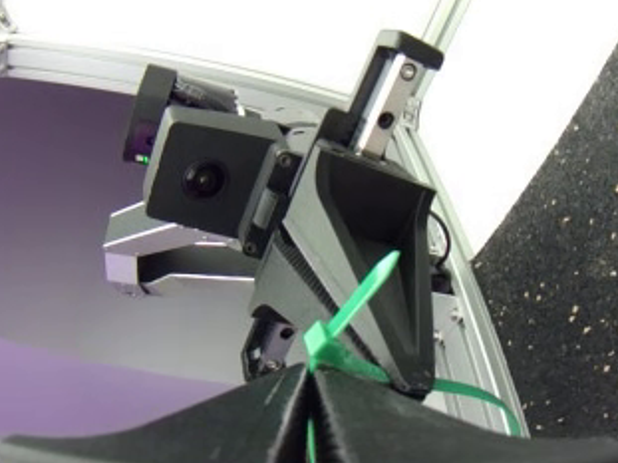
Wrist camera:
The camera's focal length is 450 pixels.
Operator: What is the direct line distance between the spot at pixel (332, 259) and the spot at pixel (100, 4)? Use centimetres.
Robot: Straight line: 70.2 cm.
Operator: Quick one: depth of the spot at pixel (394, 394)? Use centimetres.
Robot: Roughly 7.7 cm from the viewpoint.
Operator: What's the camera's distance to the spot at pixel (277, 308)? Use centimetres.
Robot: Depth: 15.2 cm.
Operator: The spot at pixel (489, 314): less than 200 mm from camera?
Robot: No.
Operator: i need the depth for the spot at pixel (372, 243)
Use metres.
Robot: It's 0.162 m away.
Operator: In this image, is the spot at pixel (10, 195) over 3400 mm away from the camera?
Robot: No.
